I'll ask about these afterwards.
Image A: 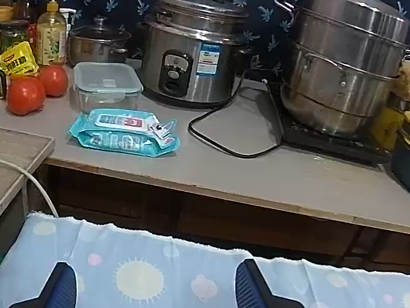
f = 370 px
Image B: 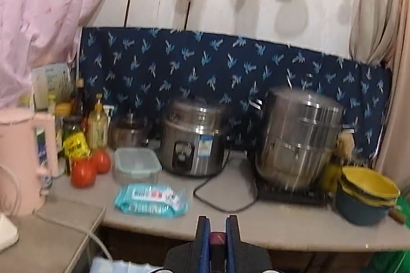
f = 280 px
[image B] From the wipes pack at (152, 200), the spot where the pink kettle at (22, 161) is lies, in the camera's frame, 274 mm left, 110 mm up and 206 mm back.
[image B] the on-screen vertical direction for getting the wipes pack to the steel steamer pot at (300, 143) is up
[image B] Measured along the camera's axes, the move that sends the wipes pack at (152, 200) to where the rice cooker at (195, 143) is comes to 102 mm right, 159 mm up and 190 mm forward.
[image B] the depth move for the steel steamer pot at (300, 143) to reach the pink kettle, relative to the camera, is closer
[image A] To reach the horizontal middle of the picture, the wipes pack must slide right.
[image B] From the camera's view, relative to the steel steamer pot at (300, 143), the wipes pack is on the left.
